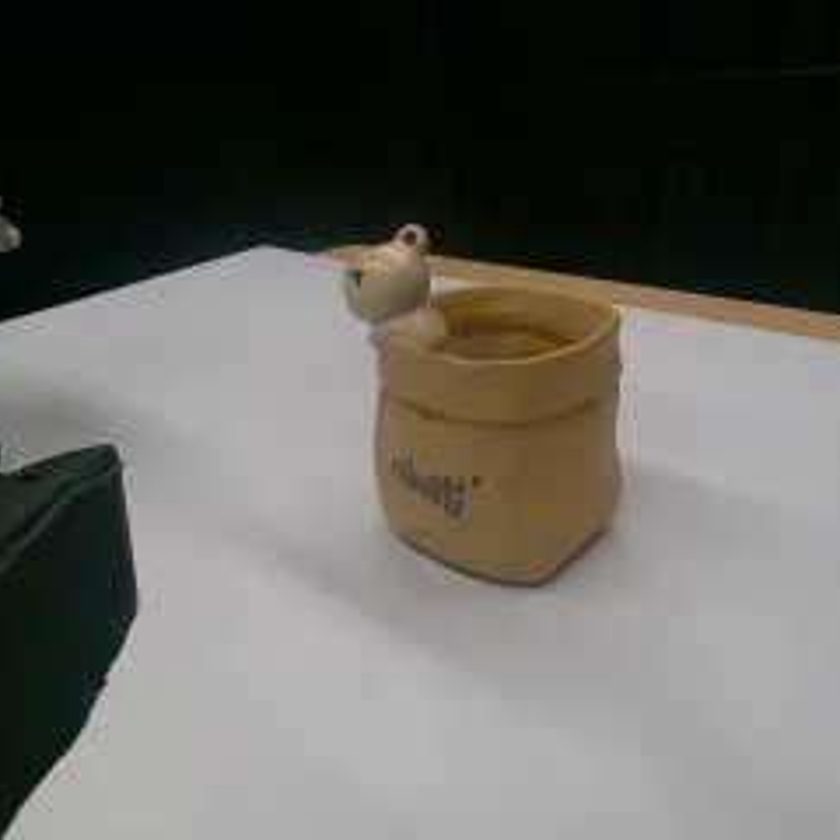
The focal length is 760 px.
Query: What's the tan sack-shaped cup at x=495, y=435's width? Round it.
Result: 8 centimeters
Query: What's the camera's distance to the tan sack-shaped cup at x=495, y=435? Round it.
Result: 22 centimeters
